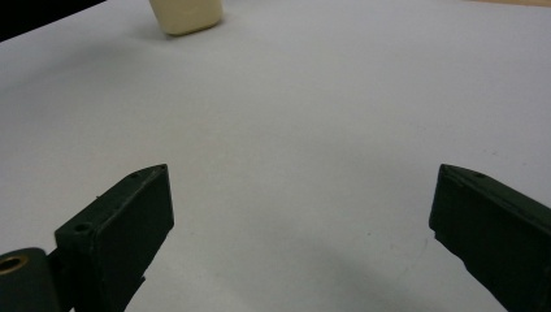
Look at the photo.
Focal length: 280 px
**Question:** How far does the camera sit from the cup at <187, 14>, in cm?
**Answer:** 33.7

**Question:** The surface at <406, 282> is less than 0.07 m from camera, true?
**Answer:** No.

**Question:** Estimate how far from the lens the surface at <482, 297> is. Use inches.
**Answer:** 4.7

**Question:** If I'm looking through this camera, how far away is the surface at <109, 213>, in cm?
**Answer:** 6.4

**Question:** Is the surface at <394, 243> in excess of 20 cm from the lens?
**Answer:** No.

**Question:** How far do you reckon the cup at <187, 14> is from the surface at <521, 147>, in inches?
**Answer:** 13.6

